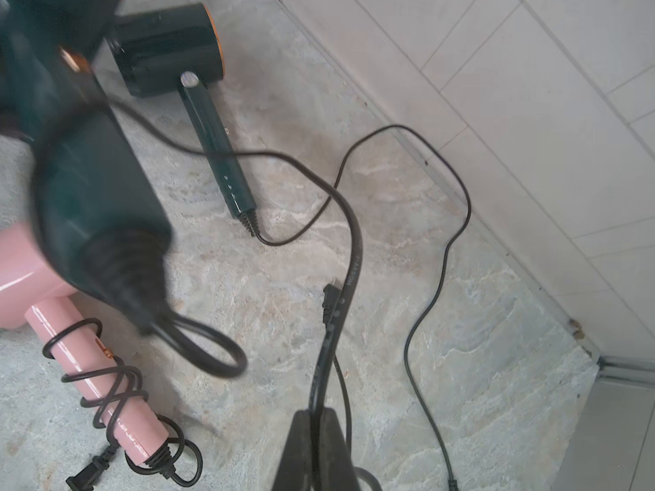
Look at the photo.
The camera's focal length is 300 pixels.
I need the actual distance from the spot at pixel 221,418 to the spot at pixel 369,387, not the on-screen one. Report lengths in centimeters. Just the number.
18.4
Check whether the distance from the camera to the spot at pixel 353,181 exceeds 20 centimeters. Yes or no?
yes
between the spot at pixel 377,351 and the spot at pixel 428,254 which is further from camera
spot at pixel 428,254
So how far away from us is the spot at pixel 243,294 in this picture? Report lengths in centimeters. Just the number.
35.7
Give the depth of the spot at pixel 221,418 relative to the camera. Report lengths in centimeters. Just the number.
32.1
Please compare the spot at pixel 509,186 and the spot at pixel 369,387 and say which is nearer to the camera.
spot at pixel 369,387
